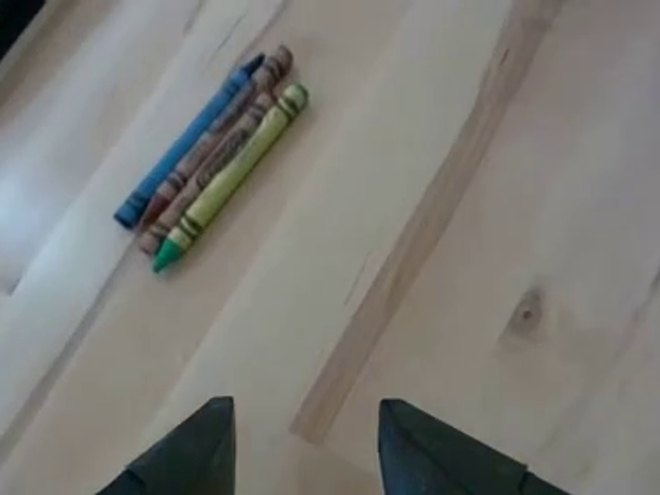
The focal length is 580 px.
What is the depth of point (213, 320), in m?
0.207
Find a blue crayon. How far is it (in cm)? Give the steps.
Position in the image: (128, 214)
Opposite edges: (122, 223), (250, 60)
Size in the image = sqrt((250 - 122)^2 + (223 - 60)^2) = 207 px
Physical size ≈ 8.6 cm
Depth = focal length * physical size / size in the image = 580 * 8.6 / 207 = 24.1 cm
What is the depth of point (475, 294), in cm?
18.3
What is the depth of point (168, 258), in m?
0.216
